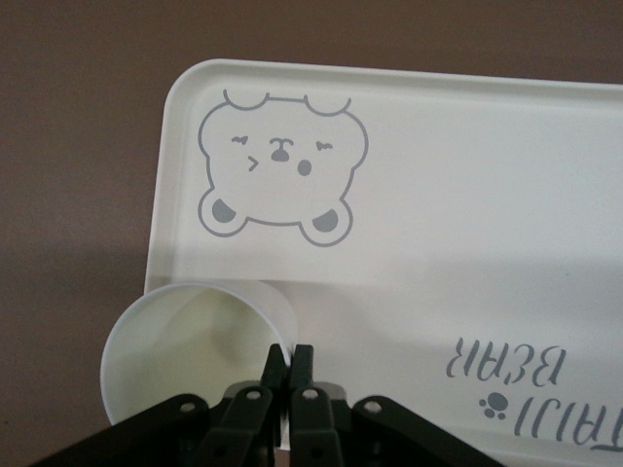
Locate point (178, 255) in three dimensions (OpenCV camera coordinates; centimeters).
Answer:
(-8.3, 1.1, 23.1)

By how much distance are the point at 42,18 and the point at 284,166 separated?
191 millimetres

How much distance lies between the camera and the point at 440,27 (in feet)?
0.744

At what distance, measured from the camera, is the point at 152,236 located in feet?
0.731

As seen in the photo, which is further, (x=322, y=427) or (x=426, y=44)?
(x=426, y=44)

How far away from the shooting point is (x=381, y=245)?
0.729 feet

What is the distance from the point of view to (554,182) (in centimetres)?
21.6

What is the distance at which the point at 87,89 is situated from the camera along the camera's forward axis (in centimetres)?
24.2

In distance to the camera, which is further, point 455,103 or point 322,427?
point 455,103

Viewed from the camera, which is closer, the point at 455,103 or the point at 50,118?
the point at 455,103

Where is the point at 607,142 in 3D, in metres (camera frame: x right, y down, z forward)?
(0.169, -0.055, 0.215)

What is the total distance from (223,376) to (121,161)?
0.148m

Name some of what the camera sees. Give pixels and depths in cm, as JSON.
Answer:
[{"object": "tray", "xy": [467, 195], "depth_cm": 22.0}]

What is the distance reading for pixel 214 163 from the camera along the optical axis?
23.1 centimetres

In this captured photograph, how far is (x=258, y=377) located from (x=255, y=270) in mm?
62

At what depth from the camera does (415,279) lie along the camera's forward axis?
0.220m

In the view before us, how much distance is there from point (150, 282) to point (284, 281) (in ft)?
0.264

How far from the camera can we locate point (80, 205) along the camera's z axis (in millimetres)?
240
